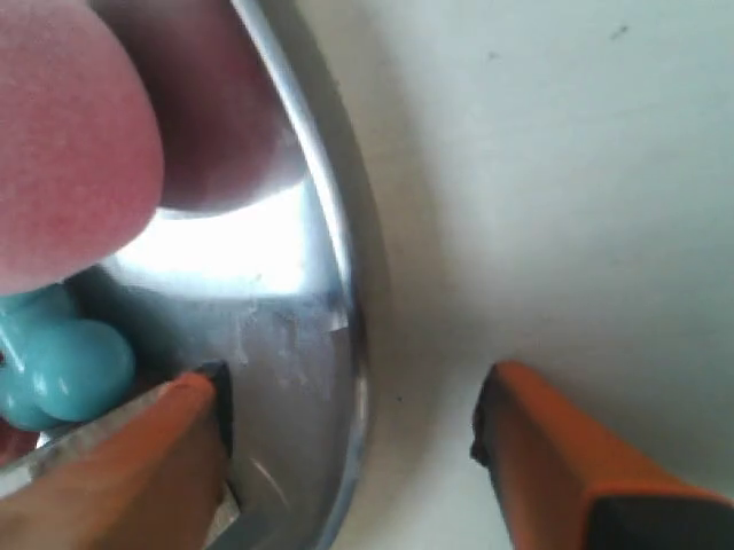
[request] Which of the spot at pixel (444,392) and the peach @ (69,149) is at the greater distance from the camera?
[reply] the spot at pixel (444,392)
[request] how far is it the spot at pixel (540,316) to the peach @ (69,149)
[reply] about 0.101 meters
[request] Need depth of the spot at pixel (540,316) from the camera.
[reply] about 0.117 meters
